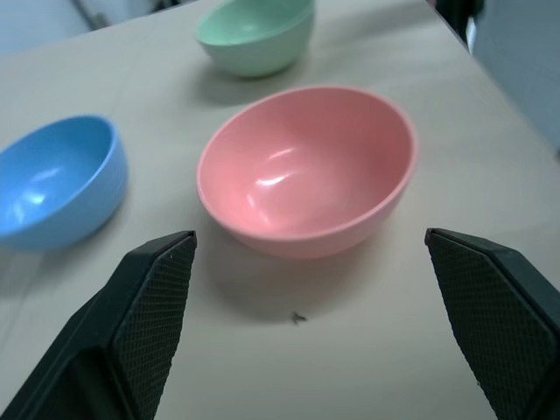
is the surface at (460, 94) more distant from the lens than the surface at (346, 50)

Nope

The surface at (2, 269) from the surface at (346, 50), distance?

37.5 centimeters

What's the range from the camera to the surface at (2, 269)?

27.8 centimeters

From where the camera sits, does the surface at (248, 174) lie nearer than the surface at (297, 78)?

Yep

